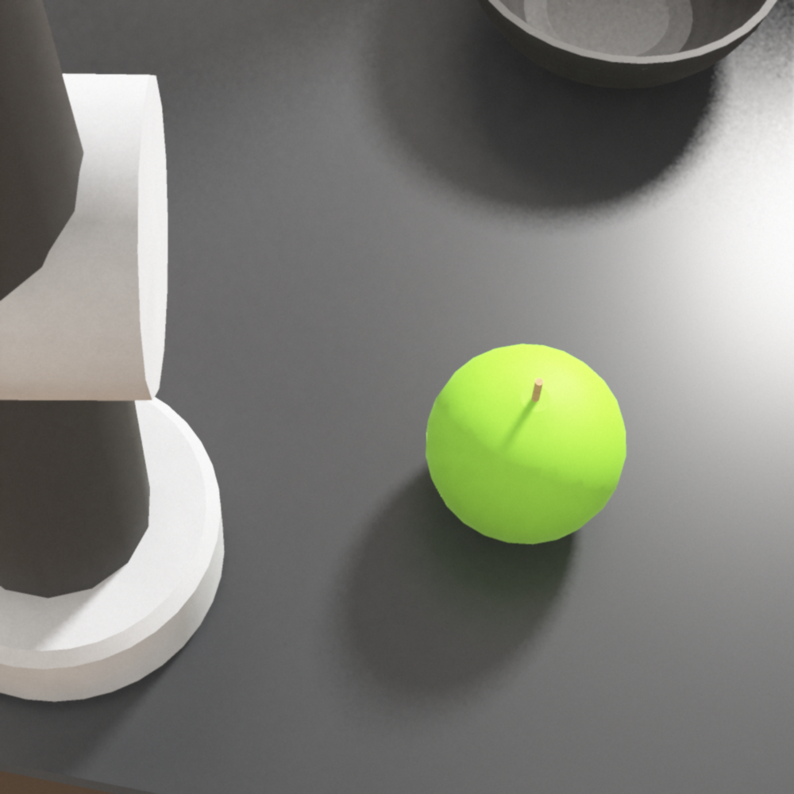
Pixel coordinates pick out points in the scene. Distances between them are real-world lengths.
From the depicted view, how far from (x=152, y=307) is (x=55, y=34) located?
295 mm

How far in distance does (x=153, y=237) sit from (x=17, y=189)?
0.072 metres

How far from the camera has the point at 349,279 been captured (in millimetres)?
623

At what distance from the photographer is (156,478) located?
543mm

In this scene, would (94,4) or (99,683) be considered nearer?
(99,683)

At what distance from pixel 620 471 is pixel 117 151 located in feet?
0.745

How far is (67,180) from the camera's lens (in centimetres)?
36.4

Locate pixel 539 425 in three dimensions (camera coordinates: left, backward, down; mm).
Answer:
(-42, -532, 8)

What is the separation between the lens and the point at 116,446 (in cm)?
47.5

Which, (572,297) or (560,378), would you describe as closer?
(560,378)

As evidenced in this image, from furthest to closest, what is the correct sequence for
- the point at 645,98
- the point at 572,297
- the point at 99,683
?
1. the point at 645,98
2. the point at 572,297
3. the point at 99,683

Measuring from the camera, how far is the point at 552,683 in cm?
55.3

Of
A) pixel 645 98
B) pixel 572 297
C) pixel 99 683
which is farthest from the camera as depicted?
pixel 645 98

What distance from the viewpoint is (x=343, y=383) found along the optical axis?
1.975 feet

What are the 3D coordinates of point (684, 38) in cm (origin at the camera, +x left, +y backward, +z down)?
(-10.8, -67.6, -13.5)

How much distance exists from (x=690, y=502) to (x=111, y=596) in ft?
0.627

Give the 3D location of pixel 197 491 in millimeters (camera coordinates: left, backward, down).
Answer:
(60, -541, 29)

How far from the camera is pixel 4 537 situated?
1.605ft

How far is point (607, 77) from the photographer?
2.062 ft

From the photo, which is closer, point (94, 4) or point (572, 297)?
point (572, 297)

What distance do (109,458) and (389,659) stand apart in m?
0.127

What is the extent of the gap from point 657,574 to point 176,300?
18.8cm

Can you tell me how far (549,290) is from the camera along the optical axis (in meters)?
0.624
